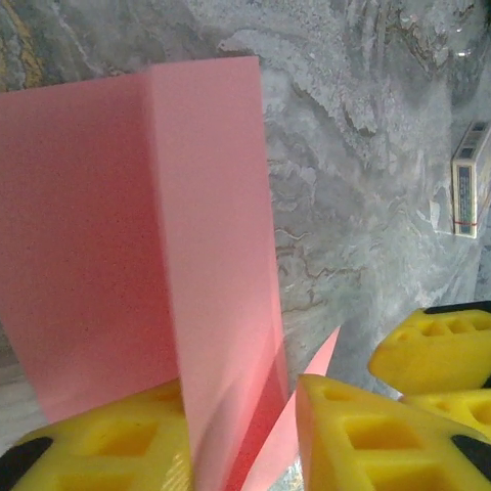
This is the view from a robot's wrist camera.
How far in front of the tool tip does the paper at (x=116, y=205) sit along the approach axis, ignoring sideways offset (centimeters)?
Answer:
2.5 cm
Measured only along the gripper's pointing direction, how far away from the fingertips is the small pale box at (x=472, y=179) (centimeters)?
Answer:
25.6 cm
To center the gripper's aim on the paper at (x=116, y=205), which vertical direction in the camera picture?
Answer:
up
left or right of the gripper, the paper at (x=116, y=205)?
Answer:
left
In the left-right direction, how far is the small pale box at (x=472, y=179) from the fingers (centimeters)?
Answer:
18.6 cm right
